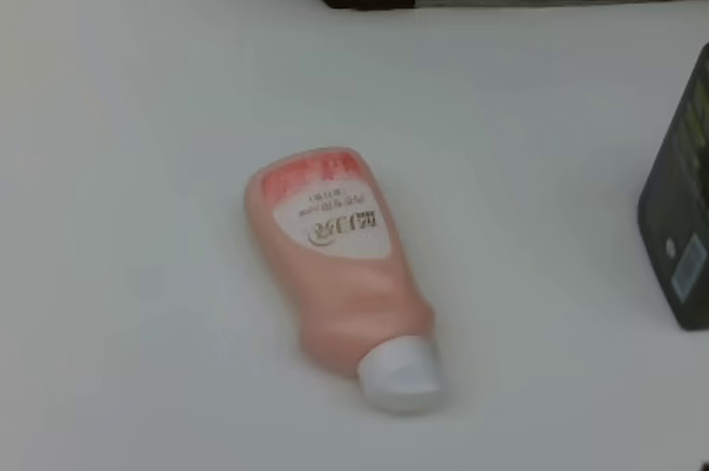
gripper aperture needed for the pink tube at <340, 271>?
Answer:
Probably around 48mm.
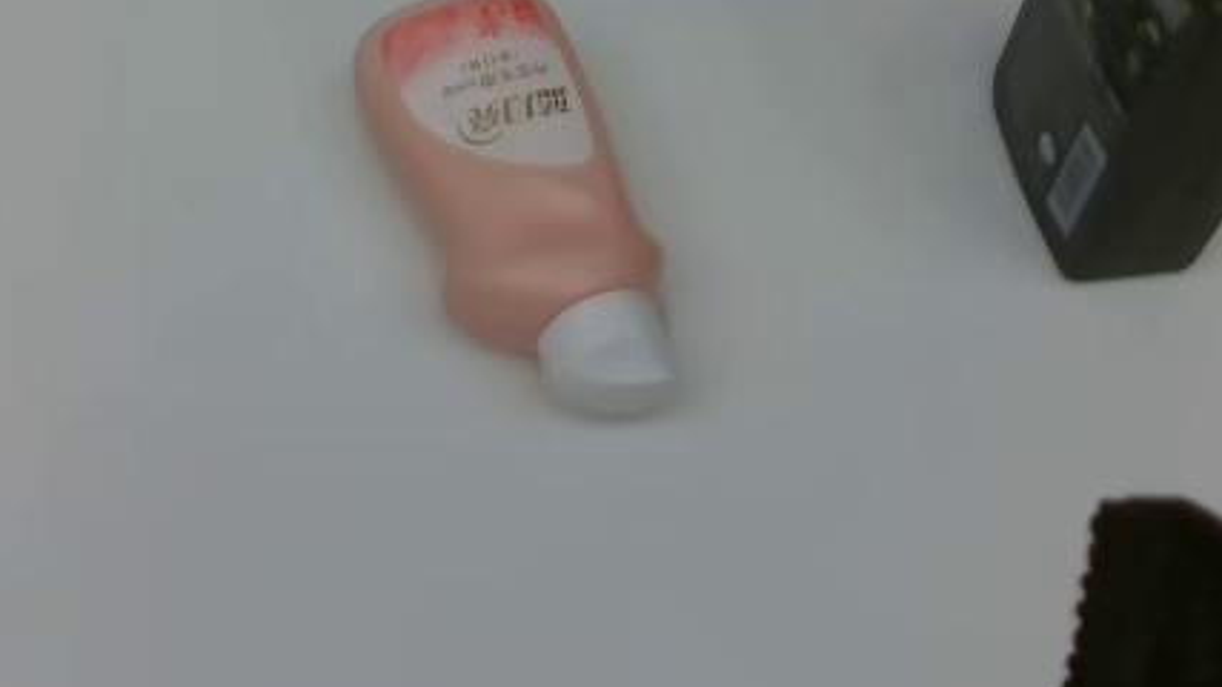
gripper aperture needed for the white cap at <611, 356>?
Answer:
Probably around 28mm.
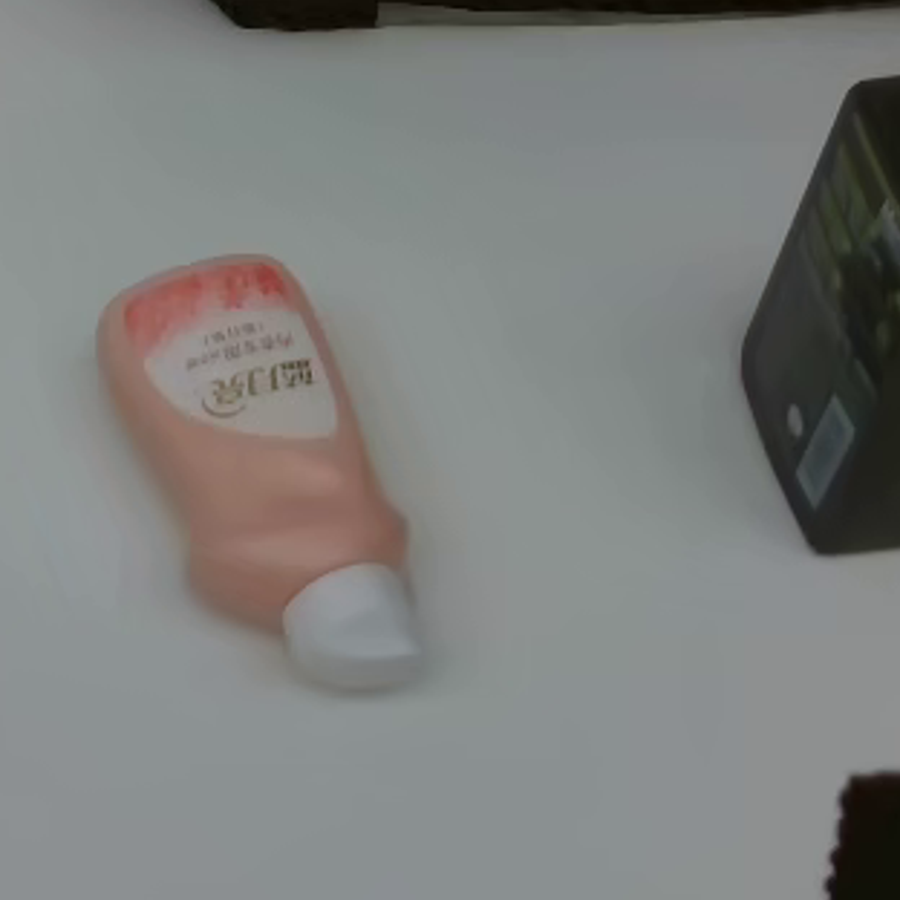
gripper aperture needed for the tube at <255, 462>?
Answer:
Probably around 48mm.
